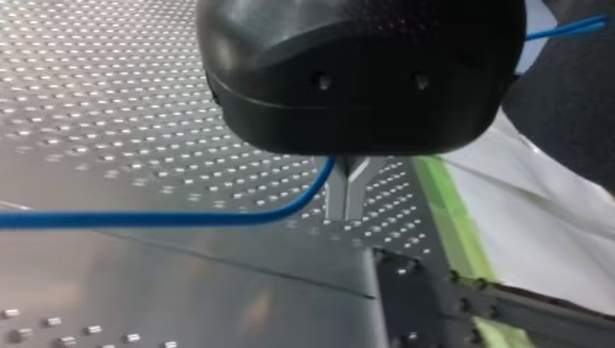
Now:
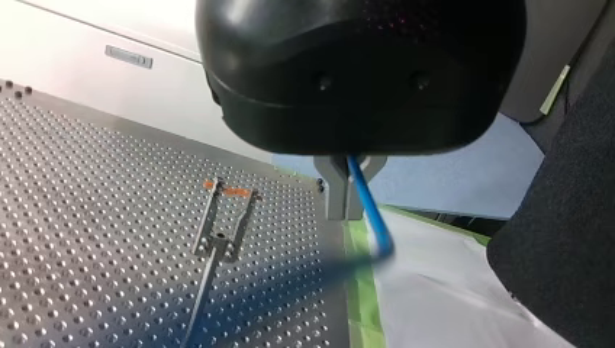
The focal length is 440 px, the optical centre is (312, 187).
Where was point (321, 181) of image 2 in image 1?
hidden
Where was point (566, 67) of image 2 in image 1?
out of view
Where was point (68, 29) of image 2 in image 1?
out of view
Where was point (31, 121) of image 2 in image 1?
out of view
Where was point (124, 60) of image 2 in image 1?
out of view
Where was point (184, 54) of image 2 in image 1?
out of view
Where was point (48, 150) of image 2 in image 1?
out of view
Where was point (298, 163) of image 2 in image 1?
hidden
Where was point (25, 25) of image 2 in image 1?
out of view
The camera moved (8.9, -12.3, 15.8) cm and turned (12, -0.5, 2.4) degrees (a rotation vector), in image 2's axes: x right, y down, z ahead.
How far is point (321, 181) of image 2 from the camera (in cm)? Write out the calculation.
Match in image 1: hidden, so can't triangulate
Depth by eye ~ 79.8 cm
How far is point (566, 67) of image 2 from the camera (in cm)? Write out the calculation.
Match in image 1: out of view, so can't triangulate
Depth by eye ~ 108.0 cm
